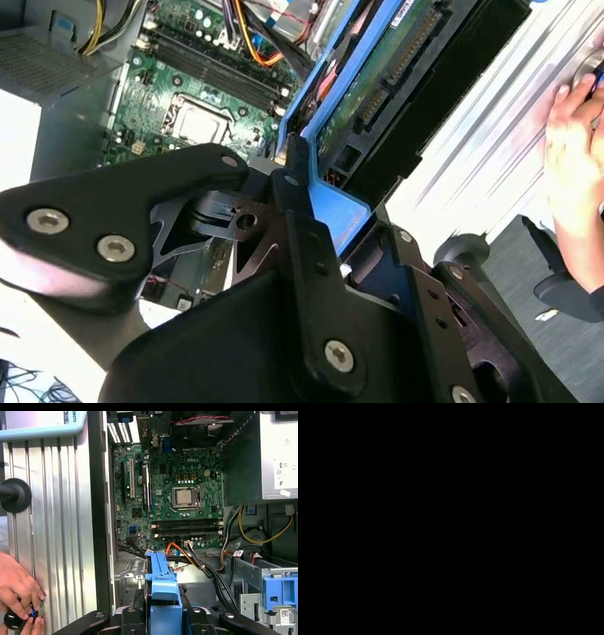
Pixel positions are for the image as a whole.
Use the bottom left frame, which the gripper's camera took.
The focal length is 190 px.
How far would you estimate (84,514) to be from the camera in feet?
1.46

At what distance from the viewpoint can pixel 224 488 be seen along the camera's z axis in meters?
0.42

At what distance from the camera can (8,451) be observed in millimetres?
443

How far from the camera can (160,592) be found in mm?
128

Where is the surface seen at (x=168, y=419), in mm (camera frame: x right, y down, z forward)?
(31, -166, 288)

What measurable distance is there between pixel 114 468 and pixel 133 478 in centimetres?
5.4

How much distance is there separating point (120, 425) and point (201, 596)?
1.339 ft

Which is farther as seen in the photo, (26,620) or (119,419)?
(26,620)

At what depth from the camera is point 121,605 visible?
438 mm

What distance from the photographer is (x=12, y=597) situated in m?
0.39

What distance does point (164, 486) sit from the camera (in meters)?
0.42

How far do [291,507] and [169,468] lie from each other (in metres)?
0.25

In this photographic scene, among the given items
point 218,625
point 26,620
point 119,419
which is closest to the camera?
point 218,625

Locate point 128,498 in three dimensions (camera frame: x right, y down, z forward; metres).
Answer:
(-0.046, -0.061, 0.421)

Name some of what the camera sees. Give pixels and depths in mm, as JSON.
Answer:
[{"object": "motherboard", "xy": [172, 495], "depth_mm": 417}, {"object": "blue rail", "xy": [162, 581], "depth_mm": 139}]

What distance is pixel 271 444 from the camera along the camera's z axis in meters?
0.28

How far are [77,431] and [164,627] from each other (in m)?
0.43
